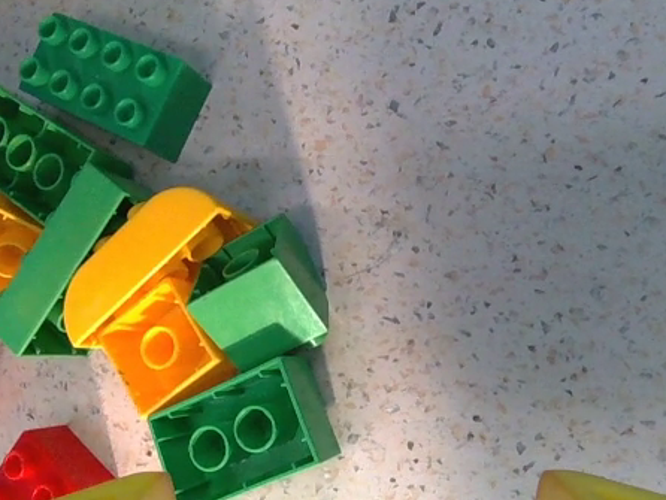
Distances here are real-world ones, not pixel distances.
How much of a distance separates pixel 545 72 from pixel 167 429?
0.514ft

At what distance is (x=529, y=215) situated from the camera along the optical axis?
0.171 m

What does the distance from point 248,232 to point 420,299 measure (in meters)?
0.059

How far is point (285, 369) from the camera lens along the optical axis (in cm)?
16.3

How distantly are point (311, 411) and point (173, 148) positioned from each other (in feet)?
0.347

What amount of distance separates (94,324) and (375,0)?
0.138 m

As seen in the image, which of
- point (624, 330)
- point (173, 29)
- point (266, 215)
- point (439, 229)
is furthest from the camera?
point (173, 29)

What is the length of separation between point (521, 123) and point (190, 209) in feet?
0.333

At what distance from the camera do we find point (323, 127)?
19.8 centimetres

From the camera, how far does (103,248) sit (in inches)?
7.06

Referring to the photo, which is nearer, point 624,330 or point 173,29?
point 624,330

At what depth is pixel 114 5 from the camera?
0.237 m

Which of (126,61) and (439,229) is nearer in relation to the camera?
(439,229)

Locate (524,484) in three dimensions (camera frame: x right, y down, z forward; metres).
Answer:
(0.054, 0.066, 0.158)

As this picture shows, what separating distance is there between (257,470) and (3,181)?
13.9cm

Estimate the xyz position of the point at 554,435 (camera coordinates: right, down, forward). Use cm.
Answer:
(6.2, 5.2, 15.8)

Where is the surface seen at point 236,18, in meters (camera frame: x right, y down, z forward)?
(-0.035, -0.083, 0.217)

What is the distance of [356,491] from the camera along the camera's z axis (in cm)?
17.3

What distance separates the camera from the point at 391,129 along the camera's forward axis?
0.190 meters

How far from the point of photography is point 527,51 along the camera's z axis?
0.180 m

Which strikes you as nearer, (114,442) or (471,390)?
(471,390)

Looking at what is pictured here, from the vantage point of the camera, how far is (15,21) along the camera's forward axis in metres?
0.253

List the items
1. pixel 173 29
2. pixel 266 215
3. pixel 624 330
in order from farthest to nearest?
pixel 173 29
pixel 266 215
pixel 624 330
